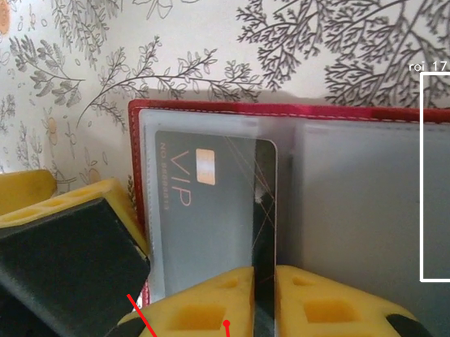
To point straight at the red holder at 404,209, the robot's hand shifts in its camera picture up.
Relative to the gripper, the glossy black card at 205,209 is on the left.
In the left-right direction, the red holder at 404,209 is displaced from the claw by 33 millimeters to the right.
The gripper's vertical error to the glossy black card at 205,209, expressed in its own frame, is 6 millimeters up.
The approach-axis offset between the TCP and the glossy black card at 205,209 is 28 millimeters.
